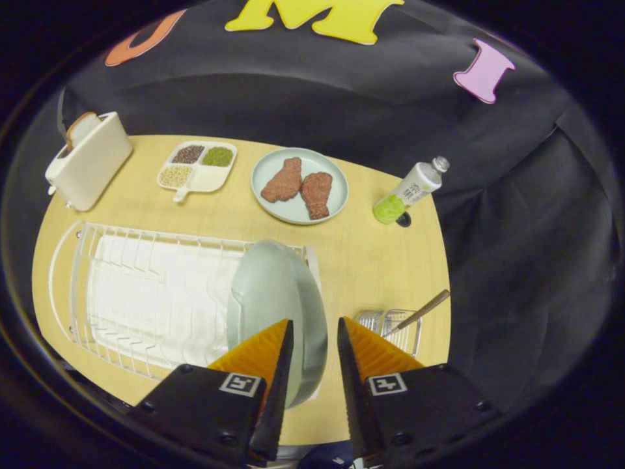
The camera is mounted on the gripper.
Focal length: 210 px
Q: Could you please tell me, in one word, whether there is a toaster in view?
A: Yes
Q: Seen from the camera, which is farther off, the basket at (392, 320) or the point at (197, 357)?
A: the basket at (392, 320)
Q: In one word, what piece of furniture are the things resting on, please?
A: Table
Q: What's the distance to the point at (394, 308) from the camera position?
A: 14.9 in
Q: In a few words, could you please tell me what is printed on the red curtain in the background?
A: The background cloth is black, not red.
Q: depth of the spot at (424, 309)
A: 9.6 in
